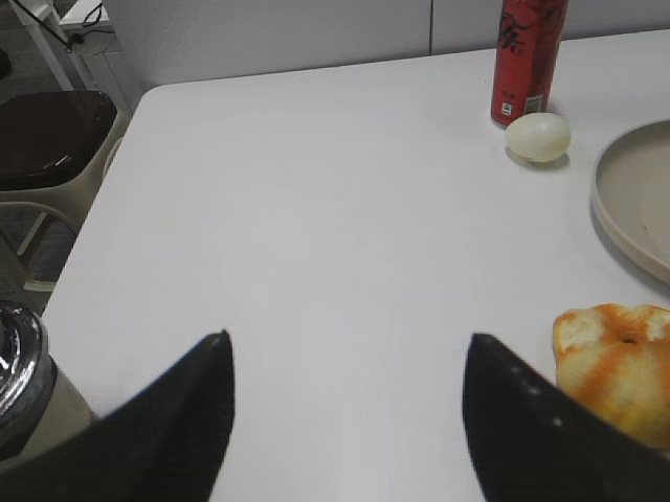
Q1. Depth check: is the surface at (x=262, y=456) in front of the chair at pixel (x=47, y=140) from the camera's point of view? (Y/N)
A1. Y

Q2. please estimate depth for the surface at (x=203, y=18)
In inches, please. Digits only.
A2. 24.5

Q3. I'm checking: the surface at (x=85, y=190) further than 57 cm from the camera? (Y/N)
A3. Y

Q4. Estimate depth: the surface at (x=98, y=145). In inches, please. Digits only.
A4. 40.1

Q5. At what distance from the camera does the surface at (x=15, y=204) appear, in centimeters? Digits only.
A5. 100.4

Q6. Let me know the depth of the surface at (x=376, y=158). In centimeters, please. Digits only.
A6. 52.2

